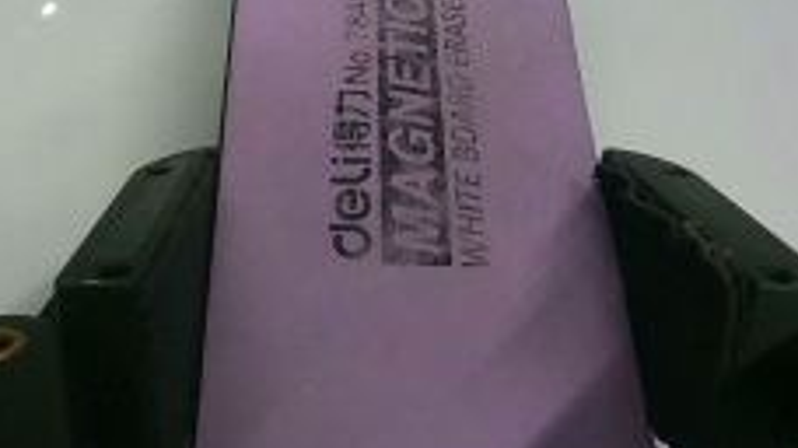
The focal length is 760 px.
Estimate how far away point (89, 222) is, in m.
0.13
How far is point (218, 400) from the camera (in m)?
0.08
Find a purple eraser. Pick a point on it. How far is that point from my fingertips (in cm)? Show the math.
Where the fingertips would meet: at (400, 233), depth ≈ 11.4 cm
Purple eraser: at (425, 435), depth ≈ 7.7 cm
Ahead = object depth - fingertip depth = 7.7 - 11.4 = -3.7 cm
Right of the fingertips ≈ 0.0 cm
Down from the fingertips ≈ 1.8 cm
Total distance = sqrt(ahead^2 + right^2 + down^2) = sqrt((-3.7)^2 + 0.0^2 + 1.8^2) = 4.1 cm
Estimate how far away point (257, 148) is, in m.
0.09
